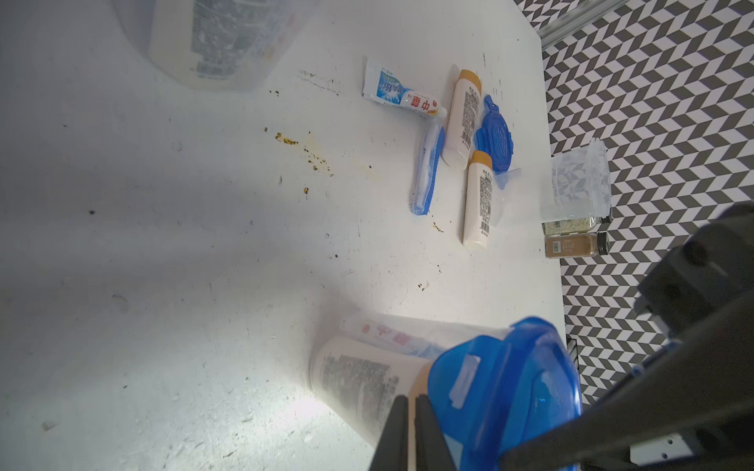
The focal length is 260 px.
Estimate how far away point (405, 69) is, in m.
0.28
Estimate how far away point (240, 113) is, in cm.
16.3
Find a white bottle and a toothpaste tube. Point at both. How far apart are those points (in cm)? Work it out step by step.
White bottle: pixel (467, 95), depth: about 32.5 cm
Toothpaste tube: pixel (383, 89), depth: about 24.3 cm
Gap across the image: about 10.6 cm
Depth gap = 32.5 - 24.3 = 8.2 cm
Distance = sqrt(gap across the image^2 + depth gap^2) = sqrt(10.6^2 + 8.2^2) = 13.4 cm
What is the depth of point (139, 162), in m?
0.13
